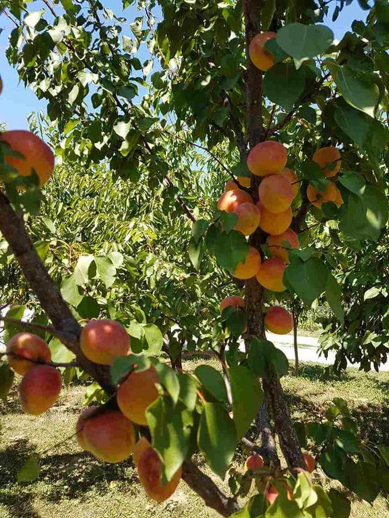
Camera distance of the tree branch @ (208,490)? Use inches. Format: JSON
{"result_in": 24.9}
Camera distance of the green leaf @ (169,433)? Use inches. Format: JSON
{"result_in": 19.8}
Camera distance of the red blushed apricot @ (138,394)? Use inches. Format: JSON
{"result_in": 21.1}
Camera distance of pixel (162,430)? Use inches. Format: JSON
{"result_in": 19.6}
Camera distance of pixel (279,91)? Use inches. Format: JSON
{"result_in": 28.0}
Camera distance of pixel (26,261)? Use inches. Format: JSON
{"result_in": 21.2}
